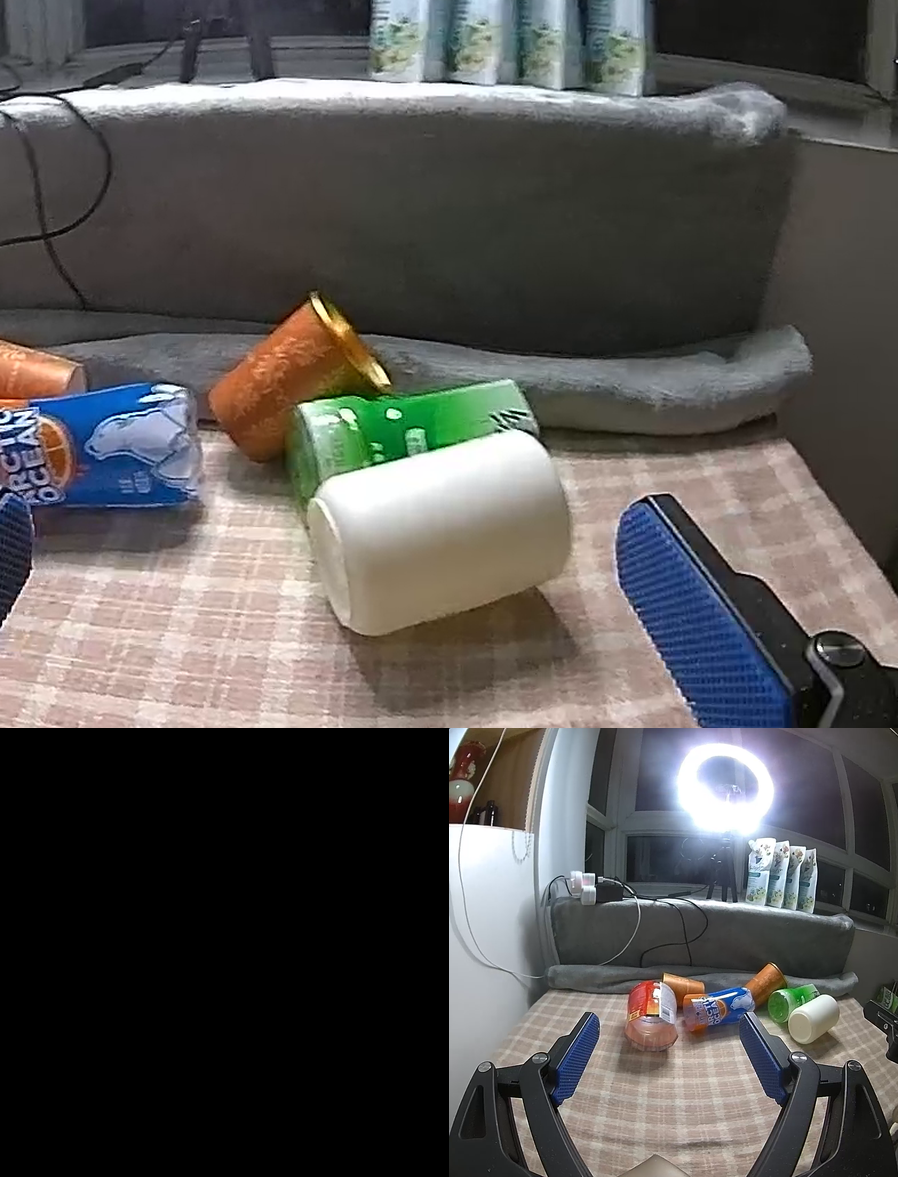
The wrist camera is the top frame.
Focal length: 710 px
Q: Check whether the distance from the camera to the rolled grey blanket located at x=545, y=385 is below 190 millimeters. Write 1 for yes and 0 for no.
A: 0
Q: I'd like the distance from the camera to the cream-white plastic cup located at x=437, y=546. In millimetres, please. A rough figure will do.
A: 267 millimeters
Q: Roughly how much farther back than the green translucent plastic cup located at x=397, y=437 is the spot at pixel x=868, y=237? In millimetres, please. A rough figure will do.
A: 128 millimeters
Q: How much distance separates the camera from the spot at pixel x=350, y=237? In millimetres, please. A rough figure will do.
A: 432 millimeters
